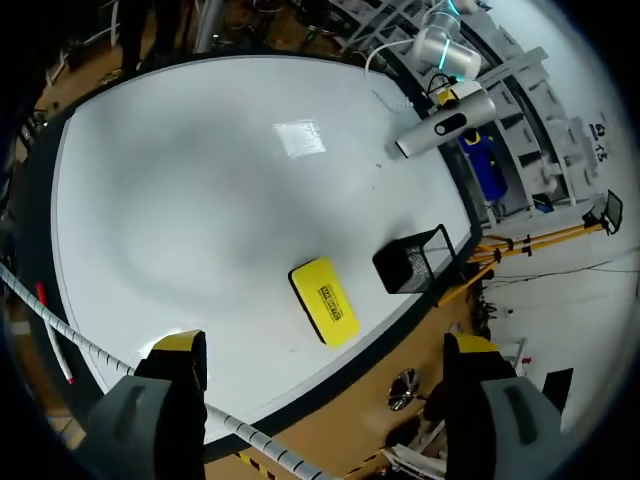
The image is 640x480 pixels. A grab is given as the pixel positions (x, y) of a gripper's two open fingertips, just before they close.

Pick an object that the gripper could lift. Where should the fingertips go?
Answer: [[281, 293], [335, 268]]

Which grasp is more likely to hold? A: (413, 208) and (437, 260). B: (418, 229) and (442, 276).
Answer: B

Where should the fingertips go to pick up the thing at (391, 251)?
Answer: [[416, 232], [442, 276]]

